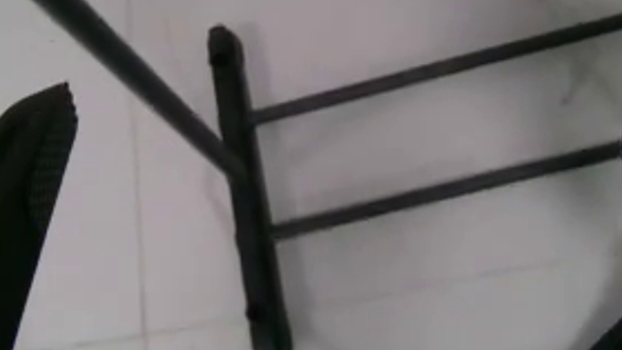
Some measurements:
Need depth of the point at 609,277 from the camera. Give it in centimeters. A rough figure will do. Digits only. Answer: 75
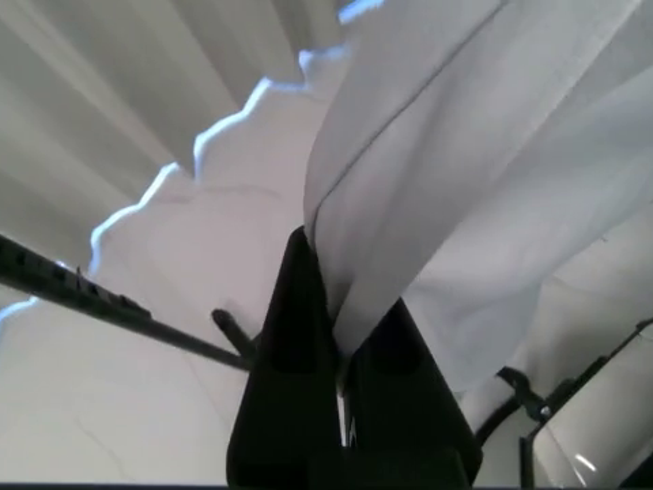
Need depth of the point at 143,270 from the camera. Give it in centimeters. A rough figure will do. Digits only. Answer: 118
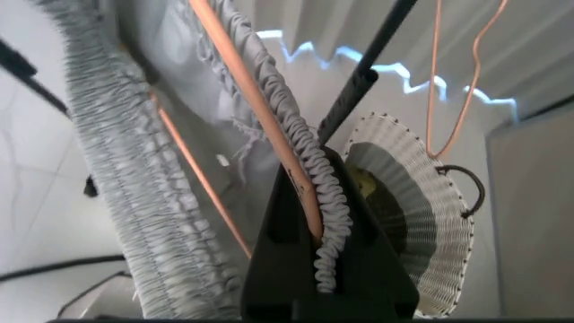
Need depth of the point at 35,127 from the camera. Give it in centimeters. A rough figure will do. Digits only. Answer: 109
